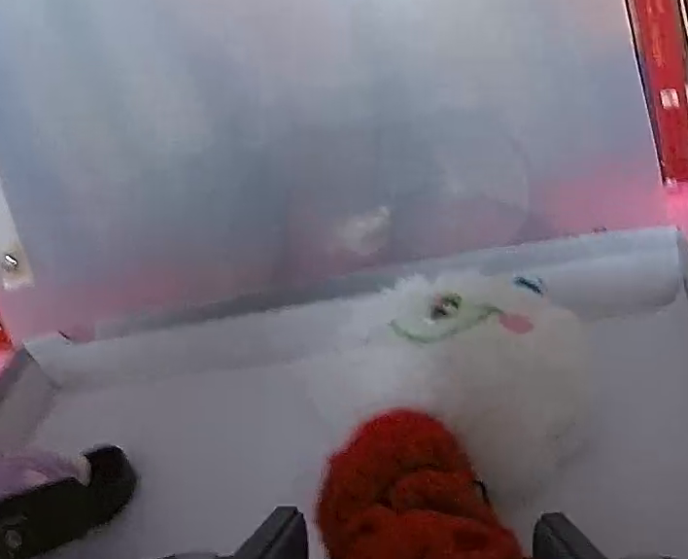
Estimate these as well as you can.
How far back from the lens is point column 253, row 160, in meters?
It's roughly 0.303 m from the lens.

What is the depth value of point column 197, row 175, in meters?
I'd estimate 0.309 m.

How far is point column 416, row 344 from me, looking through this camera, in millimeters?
The camera is 206 mm from point column 416, row 344.

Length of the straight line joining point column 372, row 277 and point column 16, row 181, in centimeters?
It's about 18.2 cm.

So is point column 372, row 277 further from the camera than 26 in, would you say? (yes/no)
No

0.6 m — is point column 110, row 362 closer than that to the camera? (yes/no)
Yes

